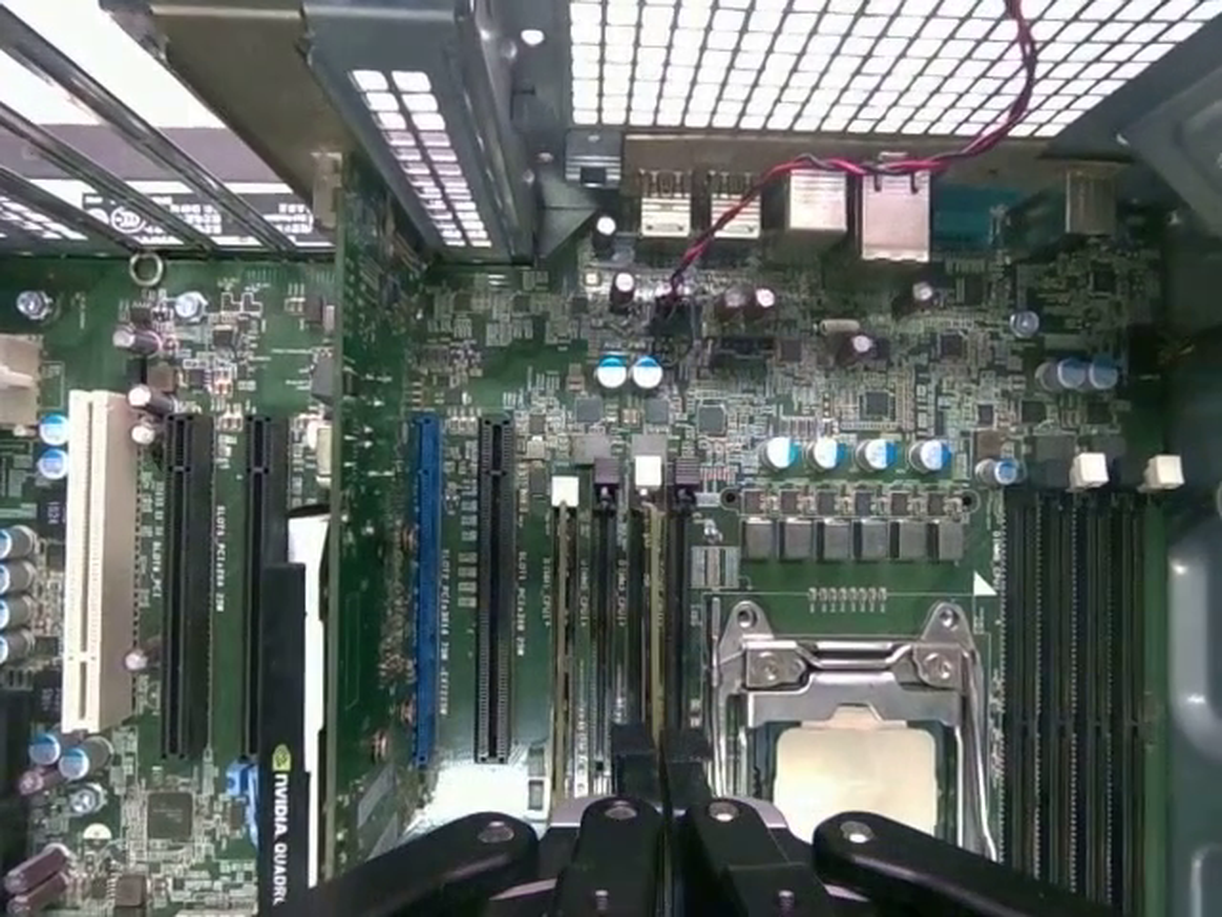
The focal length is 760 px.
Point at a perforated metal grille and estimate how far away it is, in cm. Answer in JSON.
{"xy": [802, 58], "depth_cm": 14.2}
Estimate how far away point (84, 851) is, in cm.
20.0
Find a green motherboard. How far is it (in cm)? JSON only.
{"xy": [575, 383], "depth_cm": 20.6}
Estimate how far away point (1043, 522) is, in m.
0.207
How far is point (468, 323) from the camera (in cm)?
20.6
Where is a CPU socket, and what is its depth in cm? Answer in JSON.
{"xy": [850, 734], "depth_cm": 19.9}
